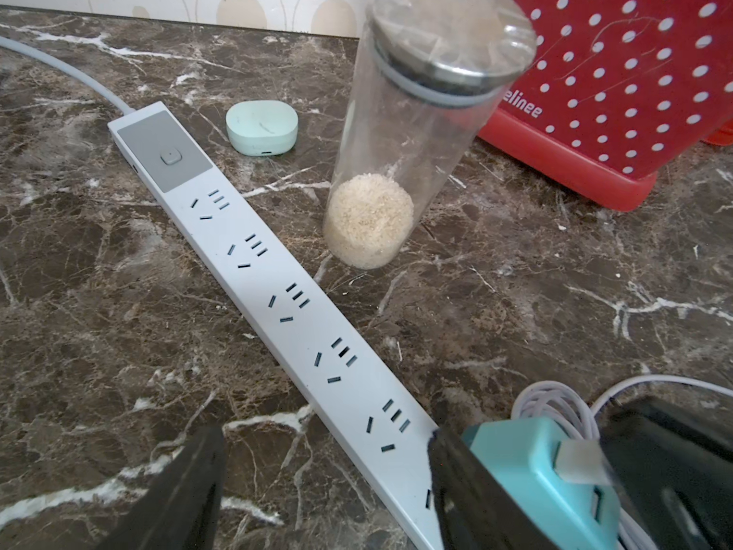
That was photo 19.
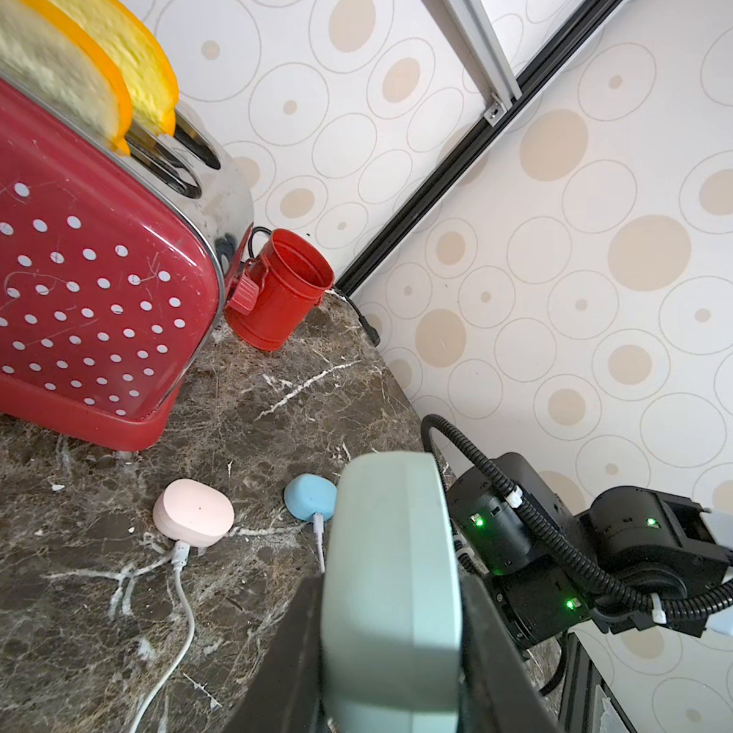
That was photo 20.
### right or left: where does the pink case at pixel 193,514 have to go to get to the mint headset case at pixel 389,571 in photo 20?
Right.

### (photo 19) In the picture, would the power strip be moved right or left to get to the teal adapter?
Right.

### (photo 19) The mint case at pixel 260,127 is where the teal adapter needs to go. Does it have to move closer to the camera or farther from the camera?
Farther.

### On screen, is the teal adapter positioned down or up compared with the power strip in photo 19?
Down.

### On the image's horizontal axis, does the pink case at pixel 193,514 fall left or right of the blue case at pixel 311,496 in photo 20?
Left.

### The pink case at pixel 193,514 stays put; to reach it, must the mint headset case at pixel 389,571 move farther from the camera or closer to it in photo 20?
Farther.

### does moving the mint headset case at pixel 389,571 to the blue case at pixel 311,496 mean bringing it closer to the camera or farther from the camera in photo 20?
Farther.

